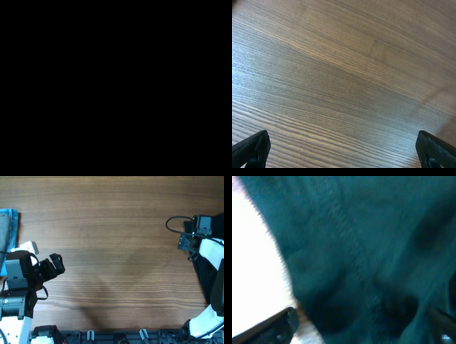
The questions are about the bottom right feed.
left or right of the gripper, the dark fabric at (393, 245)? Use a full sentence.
Measured against the claw, the dark fabric at (393, 245) lies right.
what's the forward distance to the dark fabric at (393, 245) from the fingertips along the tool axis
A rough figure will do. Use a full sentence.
Along where the gripper points, the separation between its tips and the dark fabric at (393, 245) is 0.03 m.
